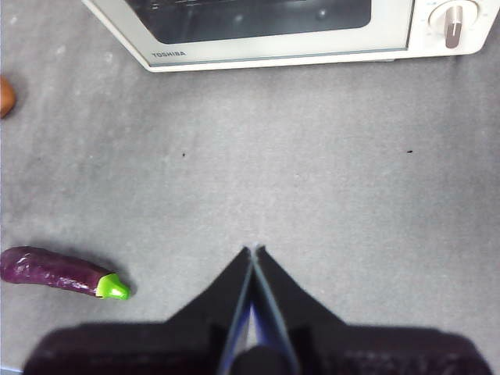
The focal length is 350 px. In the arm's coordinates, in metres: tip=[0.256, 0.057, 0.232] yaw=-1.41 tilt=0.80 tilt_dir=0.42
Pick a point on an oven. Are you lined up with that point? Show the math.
Oven: pixel (273, 32)
Where the gripper would land if lowered vertically: (314, 300)
Offset right in the image ~ -0.017 m
Offset up in the image ~ 0.251 m
Image right, in the arm's axes = (cos(yaw), sin(yaw)) = (cos(-1.41), sin(-1.41)) = (0.160, -0.987)
Image up, in the arm's axes = (-sin(yaw), cos(yaw)) = (0.987, 0.160)
Move = offset right * image right + offset up * image up = -0.017 * (0.160, -0.987) + 0.251 * (0.987, 0.160) = (0.245, 0.057) m
New position = tip + move = (0.256, 0.057) + (0.245, 0.057) = (0.501, 0.114) m
Distance to move = sqrt(0.245**2 + 0.057**2) = 0.252 m
Lined up (within 0.02 m)? 0.252 >= 0.02, so no
